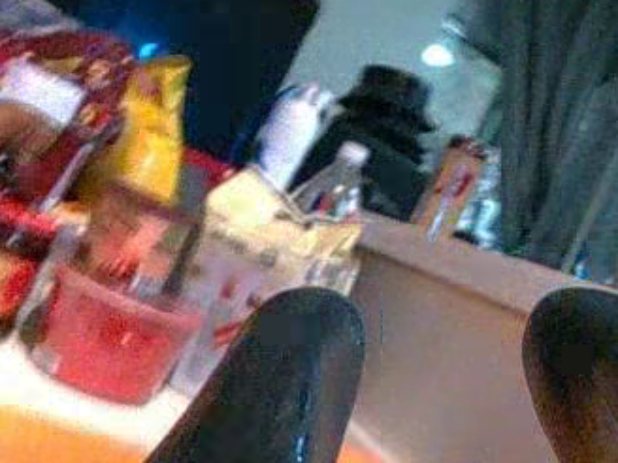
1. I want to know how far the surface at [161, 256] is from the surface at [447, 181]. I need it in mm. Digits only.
334
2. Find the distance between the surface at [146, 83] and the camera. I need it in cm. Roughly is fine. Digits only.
69
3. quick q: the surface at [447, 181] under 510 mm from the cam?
nope
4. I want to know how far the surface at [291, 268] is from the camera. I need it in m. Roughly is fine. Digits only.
0.65
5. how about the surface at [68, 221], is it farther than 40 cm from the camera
yep
